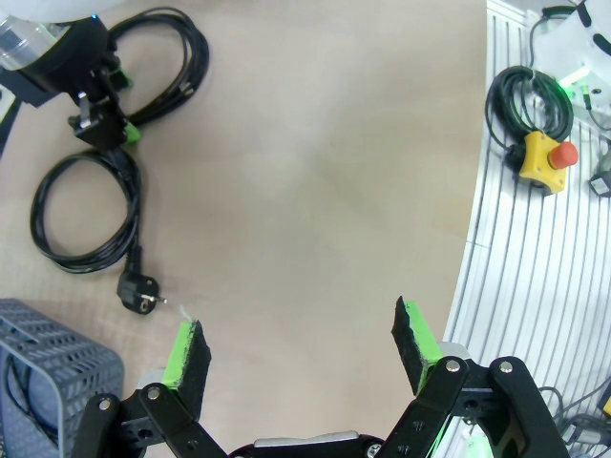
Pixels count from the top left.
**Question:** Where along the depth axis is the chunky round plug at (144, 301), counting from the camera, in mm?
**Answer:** That's 296 mm.

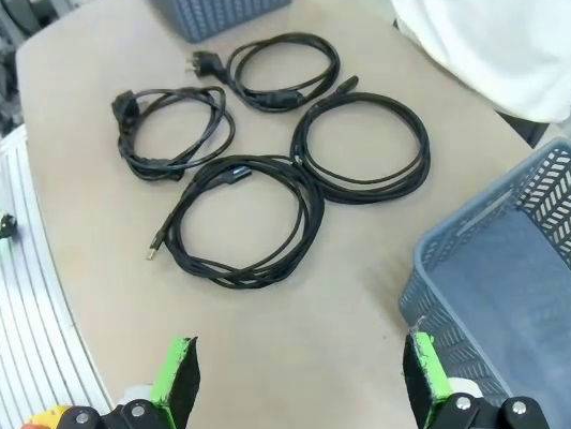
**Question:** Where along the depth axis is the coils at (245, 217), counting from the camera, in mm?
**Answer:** That's 433 mm.

